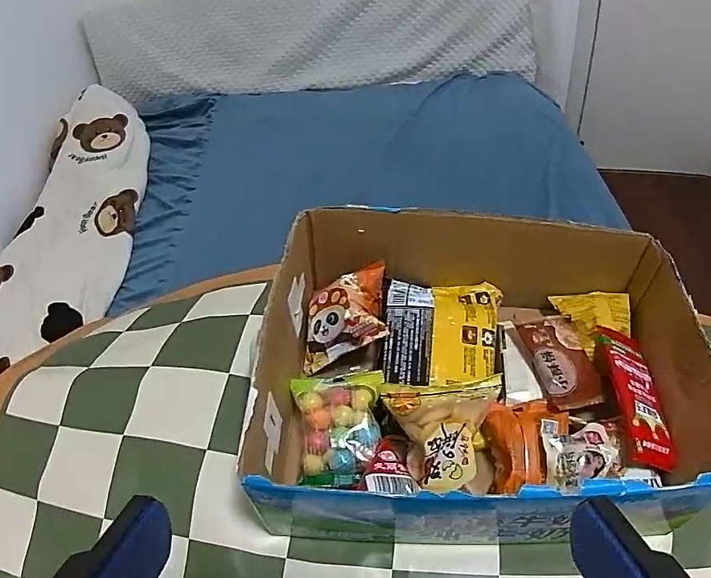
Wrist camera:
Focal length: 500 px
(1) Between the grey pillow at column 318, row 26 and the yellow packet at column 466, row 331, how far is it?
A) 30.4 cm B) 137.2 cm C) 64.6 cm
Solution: B) 137.2 cm
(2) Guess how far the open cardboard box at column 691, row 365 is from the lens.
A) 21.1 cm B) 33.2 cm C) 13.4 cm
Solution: B) 33.2 cm
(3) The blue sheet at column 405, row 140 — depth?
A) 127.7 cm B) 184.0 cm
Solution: A) 127.7 cm
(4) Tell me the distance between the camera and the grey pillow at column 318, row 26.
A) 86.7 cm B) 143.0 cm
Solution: B) 143.0 cm
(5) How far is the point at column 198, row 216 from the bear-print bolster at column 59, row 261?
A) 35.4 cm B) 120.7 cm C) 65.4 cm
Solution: A) 35.4 cm
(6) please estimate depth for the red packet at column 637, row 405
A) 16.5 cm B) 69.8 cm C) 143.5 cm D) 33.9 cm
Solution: D) 33.9 cm
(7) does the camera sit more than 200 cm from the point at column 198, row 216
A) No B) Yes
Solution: A) No
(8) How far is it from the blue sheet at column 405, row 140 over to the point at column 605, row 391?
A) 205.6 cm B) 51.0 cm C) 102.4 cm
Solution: C) 102.4 cm
